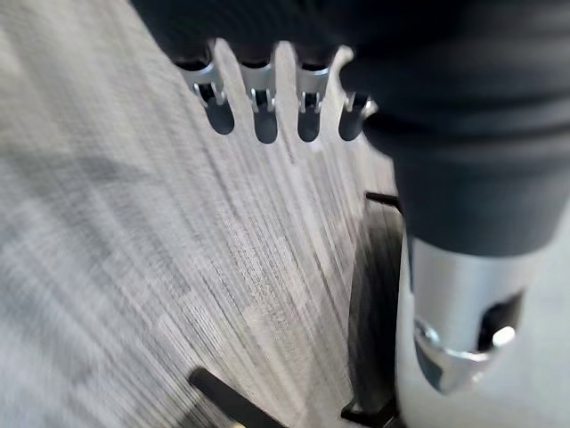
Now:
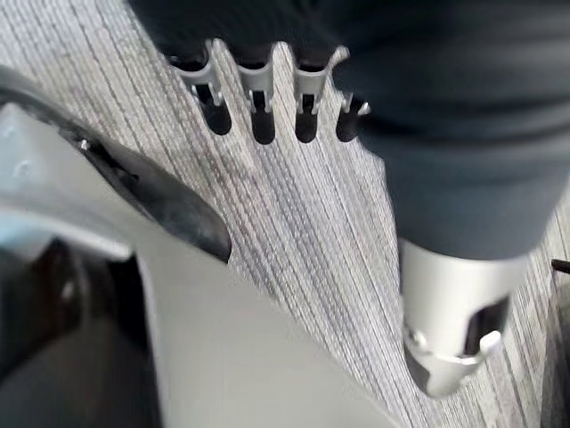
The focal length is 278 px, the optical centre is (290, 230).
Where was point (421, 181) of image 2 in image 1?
on the gripper
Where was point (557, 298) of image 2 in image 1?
[368, 219]
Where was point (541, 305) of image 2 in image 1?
[352, 224]
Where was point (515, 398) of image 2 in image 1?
[324, 291]
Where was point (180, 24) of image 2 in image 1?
on the gripper
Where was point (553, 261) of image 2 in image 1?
[366, 191]
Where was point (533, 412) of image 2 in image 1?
[342, 302]
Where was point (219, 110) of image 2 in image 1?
on the gripper
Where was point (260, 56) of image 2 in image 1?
on the gripper
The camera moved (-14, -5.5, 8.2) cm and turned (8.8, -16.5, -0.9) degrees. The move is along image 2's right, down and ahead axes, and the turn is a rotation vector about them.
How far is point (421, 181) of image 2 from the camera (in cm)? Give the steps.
Same point in image 1: it moves with the camera, so can't triangulate
Estimated depth ≈ 5.9 cm
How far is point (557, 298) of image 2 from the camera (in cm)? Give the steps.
Same point in image 1: (368, 219)
Lens distortion: small
With the camera's turn undone = (368, 219) rotated by (-8.8, 16.5, 0.9) degrees = (466, 266)
Disparity in x = 466 − 557 = -91 px
Pixels from centre = 466 − 290 = 176 px
Depth = (focal length × move right − pixels from centre × move ahead) ÷ disparity = (278 × (-14) − 176 × 8.2) ÷ (-91) = (-3892 − 1443.2) ÷ (-91) = -5335.2 ÷ (-91) = 58.6 cm
